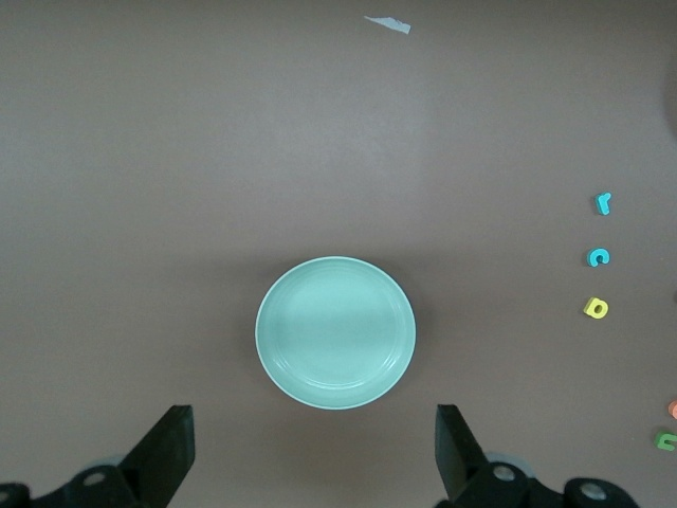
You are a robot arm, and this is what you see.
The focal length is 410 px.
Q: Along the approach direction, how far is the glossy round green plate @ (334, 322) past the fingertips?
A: 35.5 cm
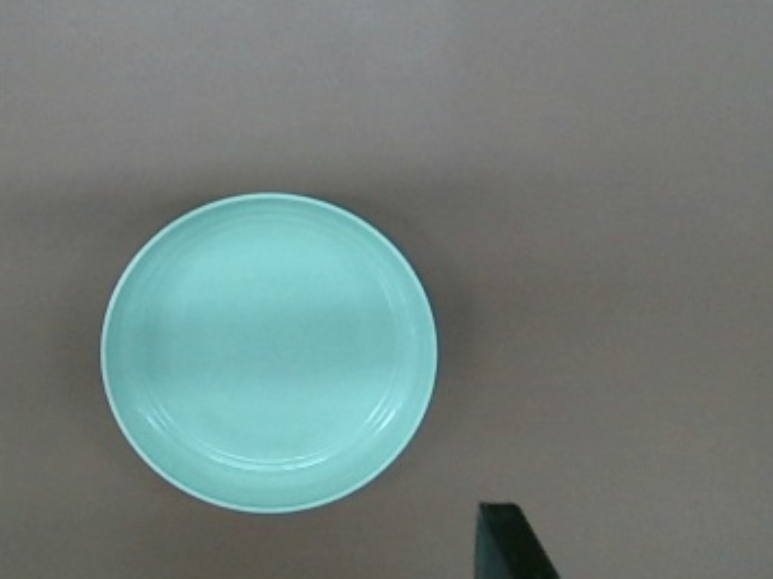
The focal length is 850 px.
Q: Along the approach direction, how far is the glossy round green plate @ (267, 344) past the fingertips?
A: 34.8 cm
